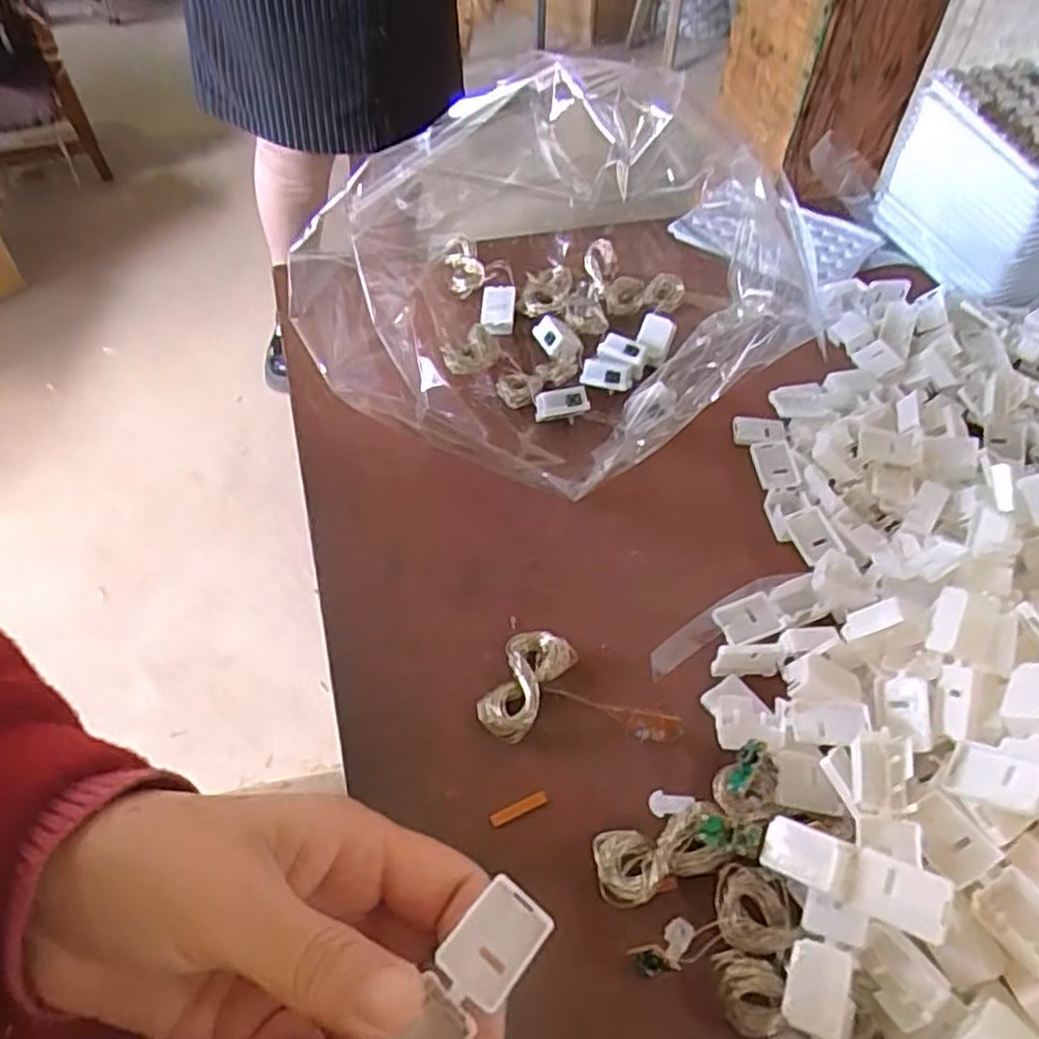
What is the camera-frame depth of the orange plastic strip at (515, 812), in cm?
28.3
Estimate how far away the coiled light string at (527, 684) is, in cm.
31.1
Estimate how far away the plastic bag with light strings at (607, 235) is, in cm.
41.2
